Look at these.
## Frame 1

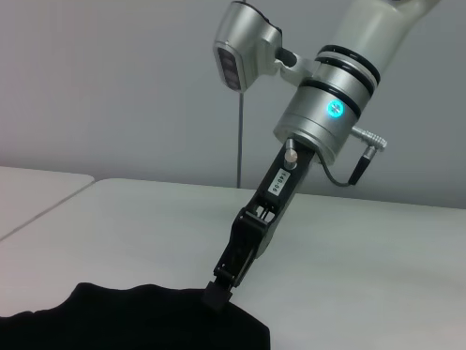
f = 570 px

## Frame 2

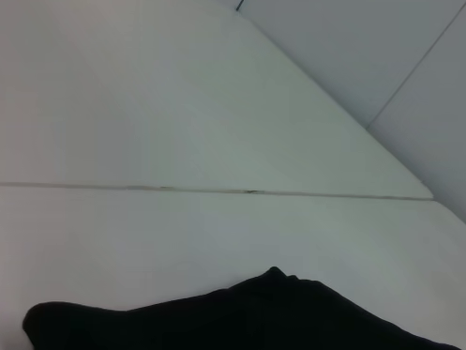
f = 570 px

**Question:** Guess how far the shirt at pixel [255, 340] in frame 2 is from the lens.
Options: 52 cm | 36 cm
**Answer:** 36 cm

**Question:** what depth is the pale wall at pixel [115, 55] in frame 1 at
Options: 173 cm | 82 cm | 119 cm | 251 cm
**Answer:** 82 cm

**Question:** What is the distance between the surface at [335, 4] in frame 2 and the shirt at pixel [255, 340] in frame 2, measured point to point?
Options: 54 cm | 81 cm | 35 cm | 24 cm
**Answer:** 81 cm

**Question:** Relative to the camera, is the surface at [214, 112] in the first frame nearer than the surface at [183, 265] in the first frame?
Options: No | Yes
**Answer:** No

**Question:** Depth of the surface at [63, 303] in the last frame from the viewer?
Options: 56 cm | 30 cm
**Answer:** 30 cm

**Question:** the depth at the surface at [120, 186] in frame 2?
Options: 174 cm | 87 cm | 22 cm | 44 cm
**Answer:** 44 cm

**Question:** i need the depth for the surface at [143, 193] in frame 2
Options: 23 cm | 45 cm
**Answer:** 45 cm

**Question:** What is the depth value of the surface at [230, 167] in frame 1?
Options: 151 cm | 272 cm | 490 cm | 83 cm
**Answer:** 83 cm

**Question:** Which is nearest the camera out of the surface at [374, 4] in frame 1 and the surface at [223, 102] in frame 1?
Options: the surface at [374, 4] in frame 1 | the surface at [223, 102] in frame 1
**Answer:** the surface at [374, 4] in frame 1

